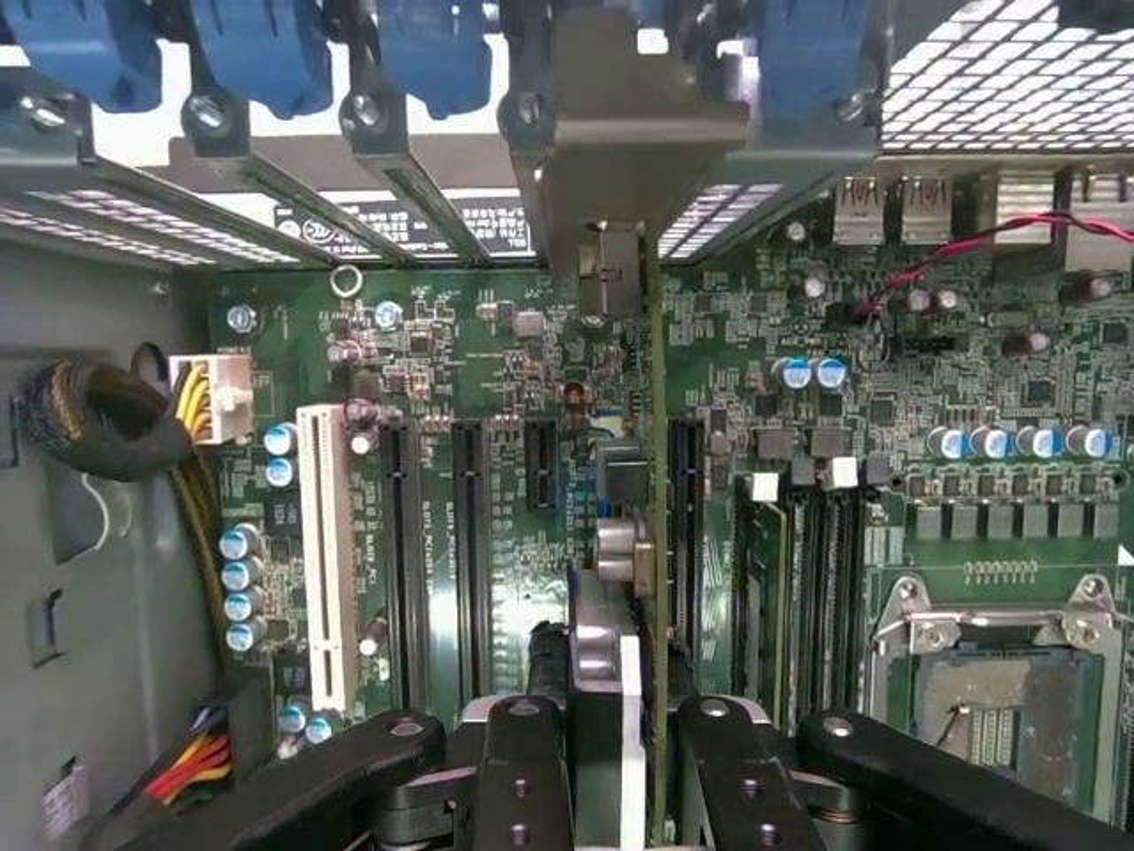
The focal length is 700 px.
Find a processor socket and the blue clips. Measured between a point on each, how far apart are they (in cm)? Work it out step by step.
Processor socket: pixel (993, 683), depth ≈ 20.7 cm
Blue clips: pixel (424, 46), depth ≈ 7.7 cm
Offset in the image plane ≈ 18.6 cm
Depth offset = 20.7 - 7.7 = 13.0 cm
Straight-line distance = √(offset in the image plane² + depth offset²) = √(18.6² + 13.0²) = 22.7 cm
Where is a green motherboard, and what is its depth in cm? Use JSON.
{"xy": [481, 353], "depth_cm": 19.8}
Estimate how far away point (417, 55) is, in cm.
7.7
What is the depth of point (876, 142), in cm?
8.9
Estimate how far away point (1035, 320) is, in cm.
19.8
